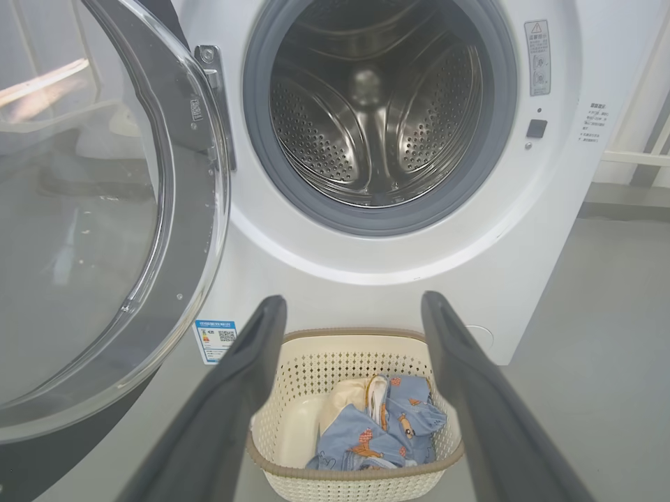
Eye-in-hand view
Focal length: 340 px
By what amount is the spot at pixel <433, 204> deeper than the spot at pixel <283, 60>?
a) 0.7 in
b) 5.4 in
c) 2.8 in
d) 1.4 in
c)

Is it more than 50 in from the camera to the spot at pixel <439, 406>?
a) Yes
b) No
b)

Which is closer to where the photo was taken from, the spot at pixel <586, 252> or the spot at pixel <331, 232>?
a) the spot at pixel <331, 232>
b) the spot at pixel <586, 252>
a)

